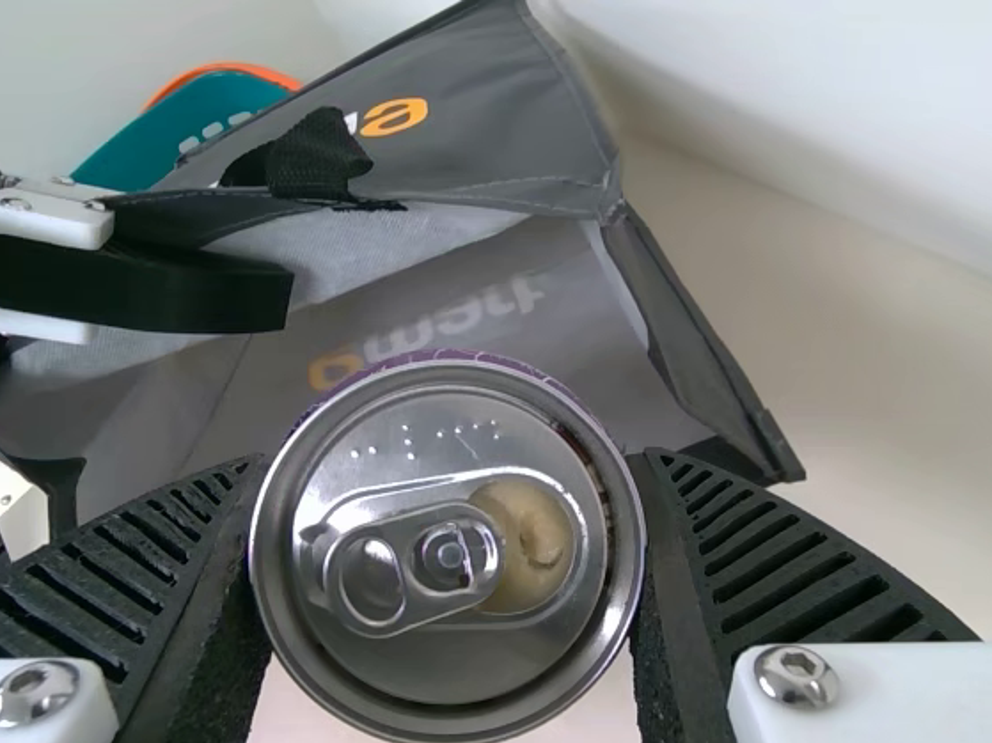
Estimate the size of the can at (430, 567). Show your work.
Real size ≈ 5.4 cm
Endpoints: (302, 687), (591, 418)
Size in the image = √((591 − 302)² + (687 − 418)²) = 395 px
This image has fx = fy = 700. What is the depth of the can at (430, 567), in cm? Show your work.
Depth = focal length × real size / size in the image = 700 × 5.4 / 395 = 9.6 cm
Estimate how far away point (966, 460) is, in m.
0.362
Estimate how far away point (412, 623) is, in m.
0.093
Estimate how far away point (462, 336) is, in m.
0.418
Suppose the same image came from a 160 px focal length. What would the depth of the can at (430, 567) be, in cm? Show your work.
Depth = focal length × real size / size in the image = 160 × 5.4 / 395 = 2.2 cm
